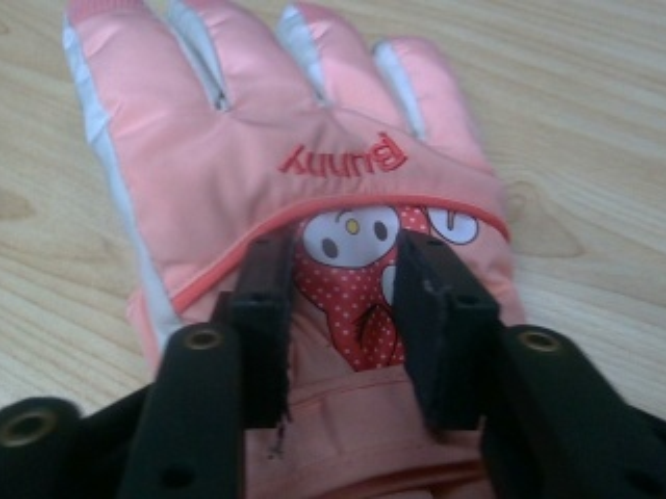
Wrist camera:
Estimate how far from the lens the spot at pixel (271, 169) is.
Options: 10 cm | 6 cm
10 cm
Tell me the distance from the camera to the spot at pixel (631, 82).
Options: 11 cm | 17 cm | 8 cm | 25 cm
17 cm
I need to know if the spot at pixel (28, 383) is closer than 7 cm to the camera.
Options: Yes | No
No
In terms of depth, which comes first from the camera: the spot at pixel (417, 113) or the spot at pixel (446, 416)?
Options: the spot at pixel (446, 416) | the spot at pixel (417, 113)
the spot at pixel (446, 416)
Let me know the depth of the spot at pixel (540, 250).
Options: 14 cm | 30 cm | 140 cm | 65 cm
14 cm
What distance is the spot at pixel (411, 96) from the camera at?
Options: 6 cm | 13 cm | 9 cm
13 cm
